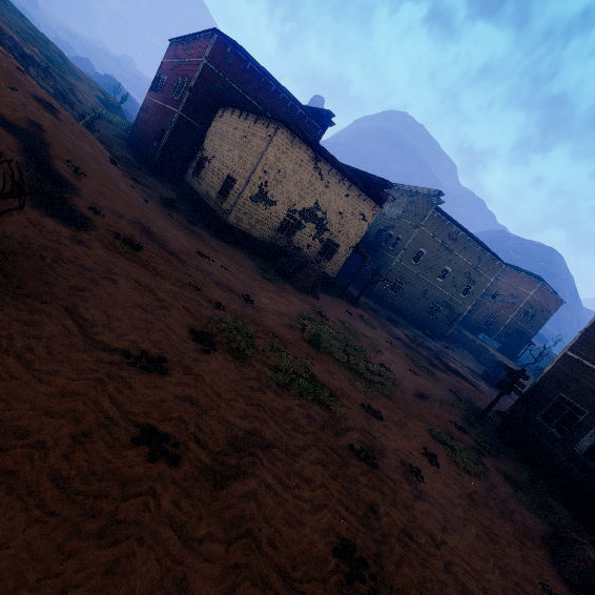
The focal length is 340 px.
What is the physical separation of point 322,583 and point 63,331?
5.43 metres

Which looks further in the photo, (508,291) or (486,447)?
(508,291)

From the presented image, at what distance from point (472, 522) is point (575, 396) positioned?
34.0 ft

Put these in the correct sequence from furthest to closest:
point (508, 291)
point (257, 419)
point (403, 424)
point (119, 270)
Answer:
point (508, 291)
point (403, 424)
point (119, 270)
point (257, 419)

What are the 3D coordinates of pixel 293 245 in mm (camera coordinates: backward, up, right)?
(-22469, 3492, -281)

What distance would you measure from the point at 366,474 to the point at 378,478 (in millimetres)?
340

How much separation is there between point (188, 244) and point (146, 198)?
4926 mm

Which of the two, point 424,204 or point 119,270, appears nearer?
point 119,270

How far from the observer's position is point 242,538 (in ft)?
14.0

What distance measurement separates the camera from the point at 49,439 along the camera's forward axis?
153 inches

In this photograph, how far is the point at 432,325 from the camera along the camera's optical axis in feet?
131

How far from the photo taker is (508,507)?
9.82 metres

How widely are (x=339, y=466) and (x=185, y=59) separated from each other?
33457 millimetres

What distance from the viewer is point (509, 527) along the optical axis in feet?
28.7

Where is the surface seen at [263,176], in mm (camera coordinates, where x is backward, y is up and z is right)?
(-18941, 6872, -1958)

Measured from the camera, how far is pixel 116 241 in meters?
9.97

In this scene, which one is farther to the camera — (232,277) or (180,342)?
(232,277)

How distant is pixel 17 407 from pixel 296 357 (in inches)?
290

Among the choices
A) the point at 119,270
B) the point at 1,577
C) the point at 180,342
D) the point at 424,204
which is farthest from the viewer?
the point at 424,204

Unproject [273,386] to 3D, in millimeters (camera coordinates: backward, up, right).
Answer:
(-8057, -2125, -580)

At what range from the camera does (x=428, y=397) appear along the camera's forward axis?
49.6 ft

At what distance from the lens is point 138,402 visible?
205 inches

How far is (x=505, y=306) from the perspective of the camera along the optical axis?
49315 millimetres
